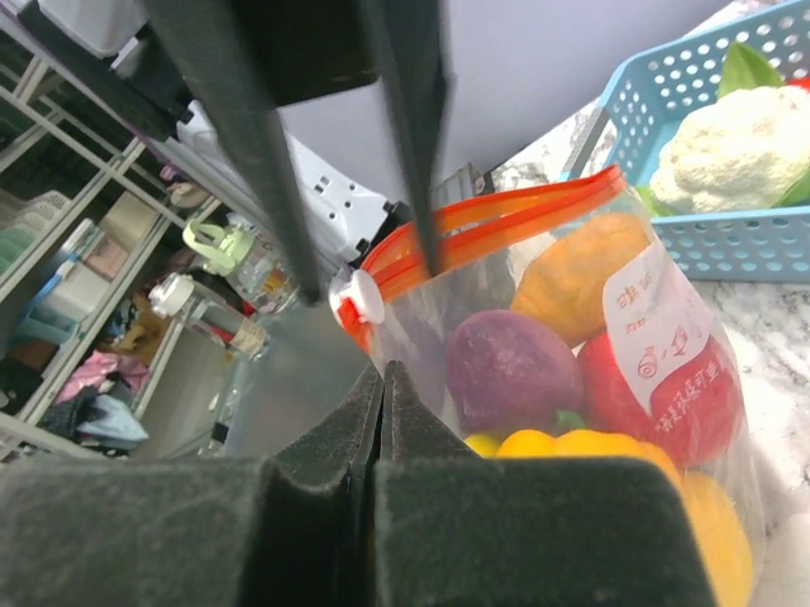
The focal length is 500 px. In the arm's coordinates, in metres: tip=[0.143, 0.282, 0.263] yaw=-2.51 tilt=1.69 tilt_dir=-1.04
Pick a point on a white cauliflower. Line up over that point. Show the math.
White cauliflower: pixel (735, 154)
Spot straight below the gripper: (388, 371)
Error right in the image ≈ 0.158 m
Error up in the image ≈ 0.214 m
Image right, in the arm's axes = (cos(yaw), sin(yaw)) = (cos(-2.51), sin(-2.51)) = (-0.807, -0.590)
Image up, in the arm's axes = (-sin(yaw), cos(yaw)) = (0.590, -0.807)
Move = error right · image right + error up · image up = 0.158 · (-0.807, -0.590) + 0.214 · (0.590, -0.807) = (-0.001, -0.266) m
Goal = tip + move = (0.143, 0.282) + (-0.001, -0.266) = (0.142, 0.016) m
Distance to move = √((-0.001)² + (-0.266)²) = 0.266 m
Already lined up (within 0.02 m)? 0.266 ≥ 0.02, so no
